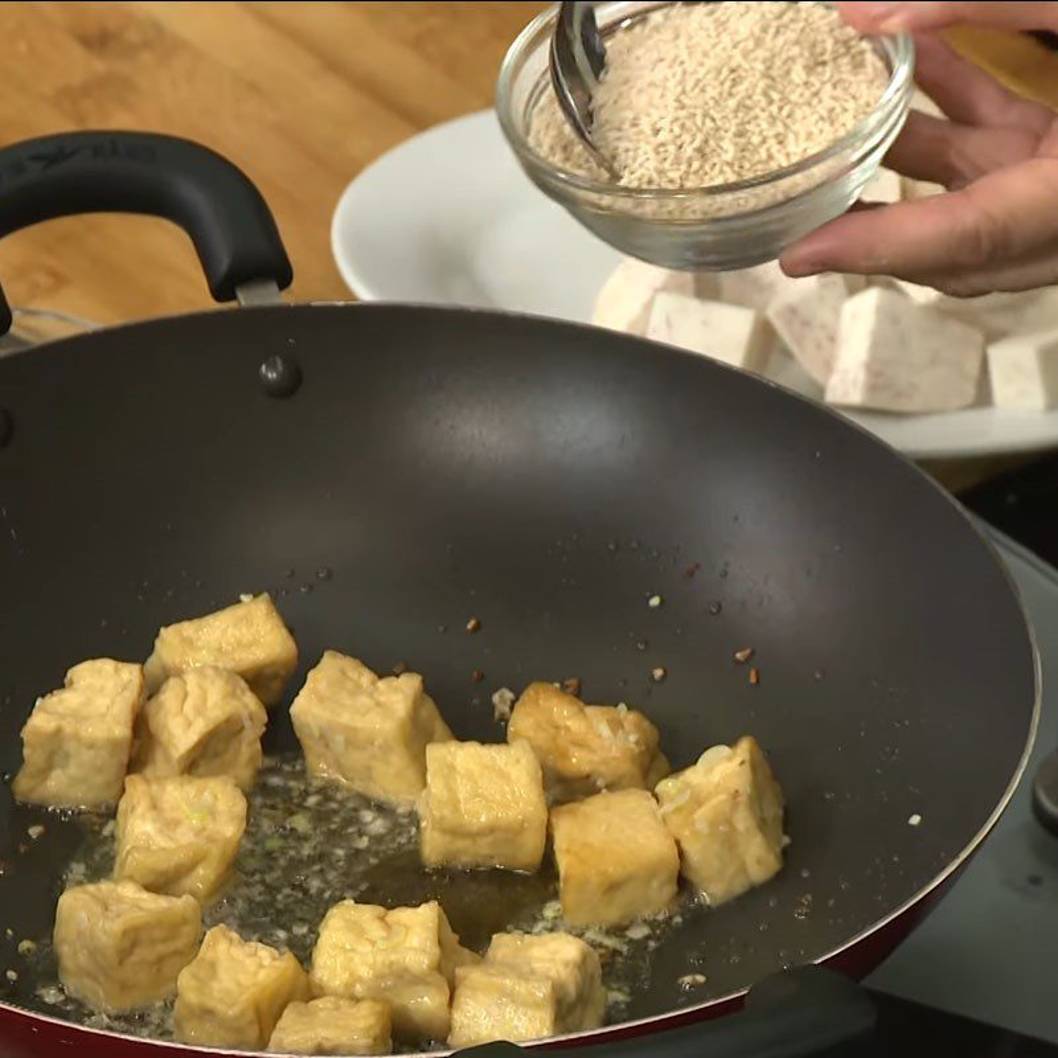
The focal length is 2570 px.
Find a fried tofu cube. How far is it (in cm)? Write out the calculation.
Position in the image: (726, 820)
Endpoints: (721, 746), (729, 899)
Apparent span = √((729 - 721)² + (899 - 746)²) = 153 px
Physical span ≈ 3.3 cm
Depth = focal length × physical span / apparent span = 2570 × 3.3 / 153 = 55.4 cm
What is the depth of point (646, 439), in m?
0.627
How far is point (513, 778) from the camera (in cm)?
56.5
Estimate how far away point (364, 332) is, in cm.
64.0
